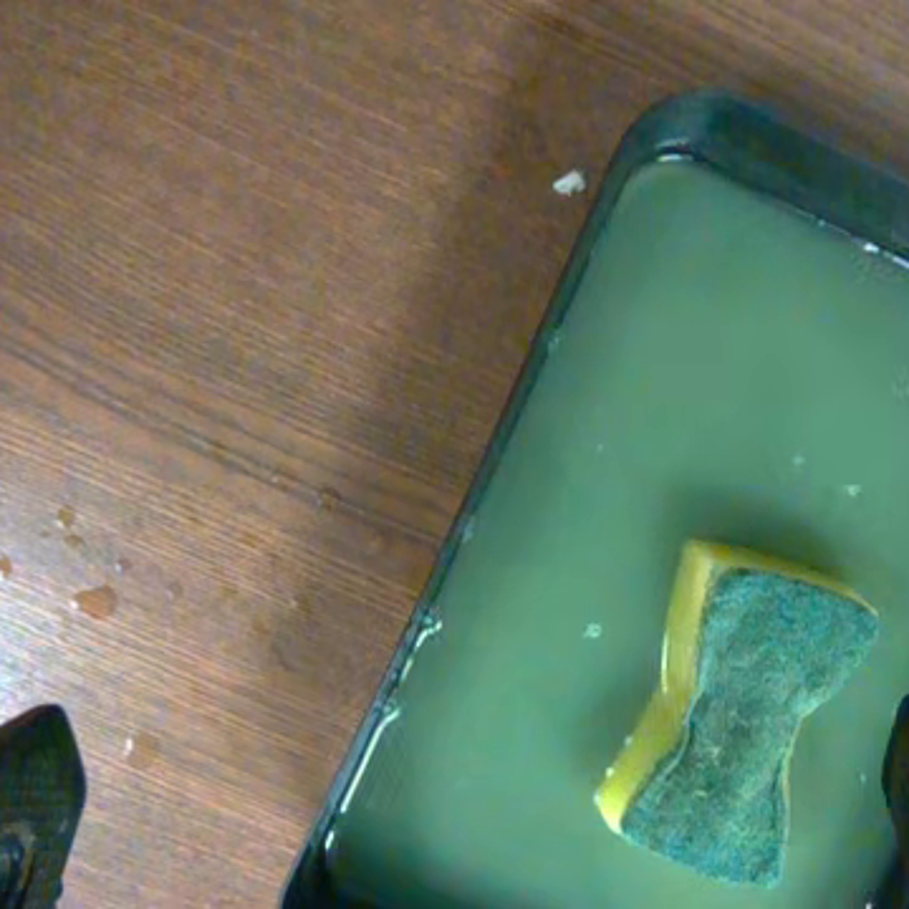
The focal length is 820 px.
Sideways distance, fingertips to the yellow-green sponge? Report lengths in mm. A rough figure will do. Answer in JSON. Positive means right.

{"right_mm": 82}

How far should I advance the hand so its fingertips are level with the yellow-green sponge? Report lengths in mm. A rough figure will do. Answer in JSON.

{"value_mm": 122}

